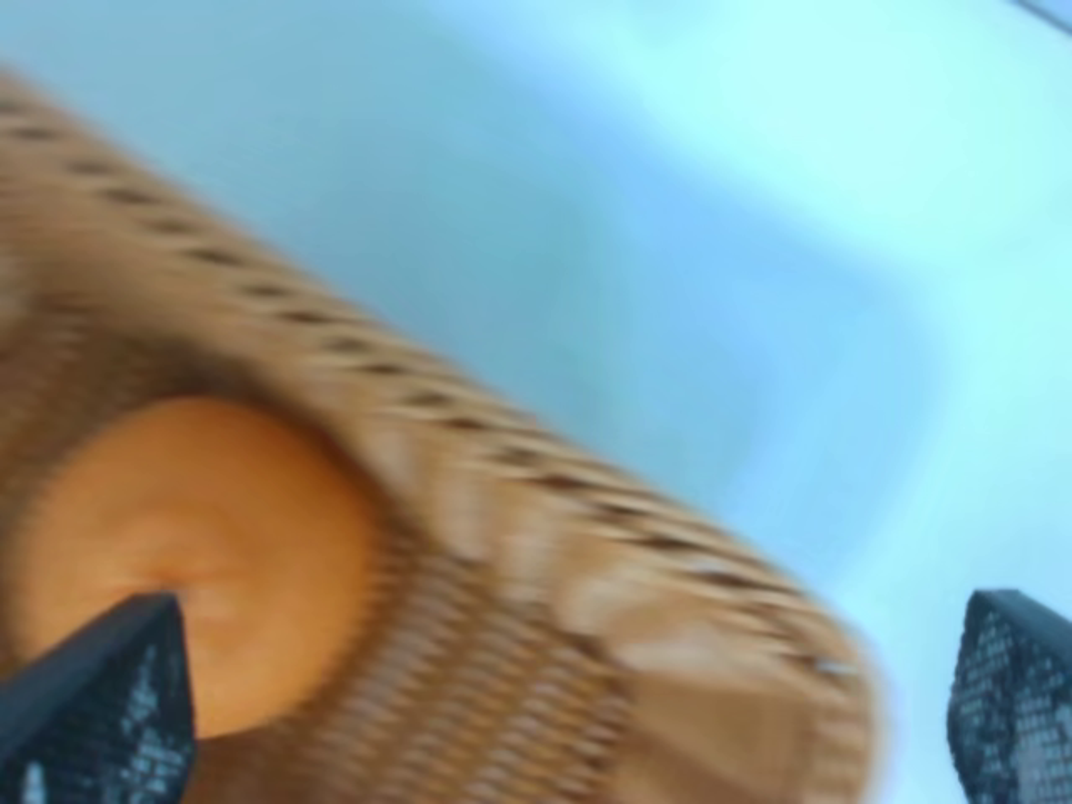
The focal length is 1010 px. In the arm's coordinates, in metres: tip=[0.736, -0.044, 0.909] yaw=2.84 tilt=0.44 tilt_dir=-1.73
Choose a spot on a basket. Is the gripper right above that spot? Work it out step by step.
Basket: at (578, 644)
Where the gripper would land: (582, 560)
Gap right in the image ≈ -0.002 m
Gap up in the image ≈ -0.029 m
Image right, in the arm's axes = (cos(yaw), sin(yaw)) = (cos(2.84), sin(2.84)) = (-0.955, 0.297)
Image up, in the arm's axes = (-sin(yaw), cos(yaw)) = (-0.297, -0.955)
Move = gap right * image right + gap up * image up = -0.002 * (-0.955, 0.297) + (-0.029) * (-0.297, -0.955) = (0.011, 0.027) m
Goal = tip + move = (0.736, -0.044) + (0.011, 0.027) = (0.747, -0.017) m
Length of the move = sqrt(0.011^2 + 0.027^2) = 0.029 m
Lined up (within 0.02 m)? 0.029 >= 0.02, so no
